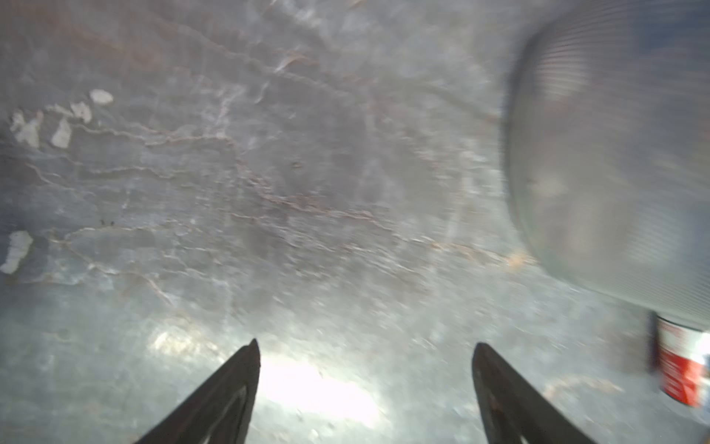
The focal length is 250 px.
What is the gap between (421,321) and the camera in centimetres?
16.4

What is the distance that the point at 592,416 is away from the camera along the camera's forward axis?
0.223 meters

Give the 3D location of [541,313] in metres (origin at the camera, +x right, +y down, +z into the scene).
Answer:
(0.146, 0.071, 0.198)

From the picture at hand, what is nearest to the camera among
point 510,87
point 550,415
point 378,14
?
point 550,415

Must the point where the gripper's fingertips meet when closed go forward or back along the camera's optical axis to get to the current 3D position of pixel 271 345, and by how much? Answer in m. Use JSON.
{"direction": "forward", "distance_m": 0.040}

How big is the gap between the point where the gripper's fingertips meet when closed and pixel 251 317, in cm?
6.7

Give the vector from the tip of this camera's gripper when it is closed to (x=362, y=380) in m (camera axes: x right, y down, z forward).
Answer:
(0.003, 0.042, 0.057)

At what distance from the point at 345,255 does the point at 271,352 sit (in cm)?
6.3

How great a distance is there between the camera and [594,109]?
0.127 meters

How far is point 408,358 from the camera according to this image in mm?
162

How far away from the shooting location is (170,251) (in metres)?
0.119

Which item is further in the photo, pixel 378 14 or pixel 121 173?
pixel 378 14

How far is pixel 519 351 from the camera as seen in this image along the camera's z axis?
0.630 ft

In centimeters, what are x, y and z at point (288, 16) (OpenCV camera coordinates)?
(-3.6, -10.0, 13.1)

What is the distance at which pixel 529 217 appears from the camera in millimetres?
175

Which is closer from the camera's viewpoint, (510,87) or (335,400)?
(335,400)

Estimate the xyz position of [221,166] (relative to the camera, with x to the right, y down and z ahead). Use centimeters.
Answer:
(-6.8, -2.5, 12.4)

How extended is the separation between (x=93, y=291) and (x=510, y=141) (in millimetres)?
246

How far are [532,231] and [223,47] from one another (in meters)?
0.218

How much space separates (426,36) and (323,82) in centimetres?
7.4

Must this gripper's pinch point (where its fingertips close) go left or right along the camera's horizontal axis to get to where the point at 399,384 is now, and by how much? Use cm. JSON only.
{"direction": "right", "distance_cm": 2.7}

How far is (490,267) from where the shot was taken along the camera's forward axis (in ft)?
0.591

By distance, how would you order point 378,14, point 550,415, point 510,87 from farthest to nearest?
point 510,87 > point 378,14 > point 550,415

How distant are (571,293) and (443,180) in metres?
0.153

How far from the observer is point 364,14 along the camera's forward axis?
0.471ft

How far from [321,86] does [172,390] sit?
0.537 feet

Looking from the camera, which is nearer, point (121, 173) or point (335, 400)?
point (121, 173)
